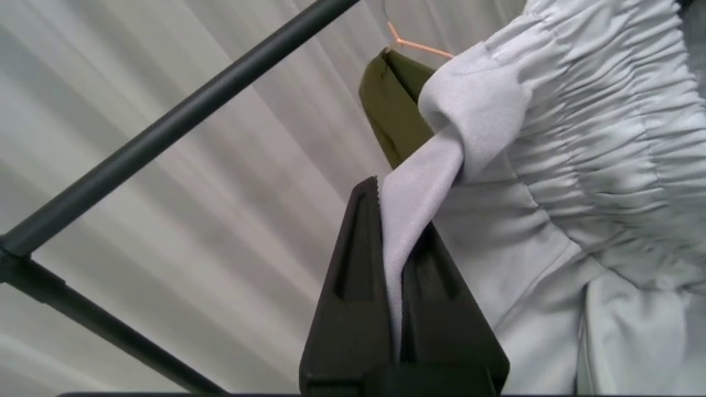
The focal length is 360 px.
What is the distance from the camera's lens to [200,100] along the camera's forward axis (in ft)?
1.078

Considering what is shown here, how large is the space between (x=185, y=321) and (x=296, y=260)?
0.354 meters

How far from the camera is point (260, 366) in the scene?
1.177 metres

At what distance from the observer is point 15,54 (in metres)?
0.639

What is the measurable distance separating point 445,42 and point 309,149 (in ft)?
1.842

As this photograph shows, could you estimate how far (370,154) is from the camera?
3.654 ft

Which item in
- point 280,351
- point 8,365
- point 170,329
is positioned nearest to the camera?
point 8,365

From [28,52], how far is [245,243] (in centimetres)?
62.0

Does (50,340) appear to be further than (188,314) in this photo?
No

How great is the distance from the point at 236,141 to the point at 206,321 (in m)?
0.537

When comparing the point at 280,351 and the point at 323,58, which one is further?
the point at 280,351

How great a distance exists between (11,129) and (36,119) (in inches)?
1.73

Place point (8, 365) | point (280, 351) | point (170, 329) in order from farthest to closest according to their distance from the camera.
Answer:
point (280, 351) > point (170, 329) > point (8, 365)

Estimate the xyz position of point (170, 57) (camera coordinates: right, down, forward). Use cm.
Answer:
(-39.4, -31.1, 75.9)

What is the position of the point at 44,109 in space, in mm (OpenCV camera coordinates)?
(-600, -179, 678)

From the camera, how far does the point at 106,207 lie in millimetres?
801

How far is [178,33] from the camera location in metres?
0.752

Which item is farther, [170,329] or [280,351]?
[280,351]

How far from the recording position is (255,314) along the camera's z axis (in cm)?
111.2

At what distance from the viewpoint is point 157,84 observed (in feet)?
2.495

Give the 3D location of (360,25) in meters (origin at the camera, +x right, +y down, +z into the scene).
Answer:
(0.022, -0.492, 0.988)

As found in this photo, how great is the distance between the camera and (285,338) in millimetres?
1188

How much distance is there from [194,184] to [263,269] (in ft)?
1.100
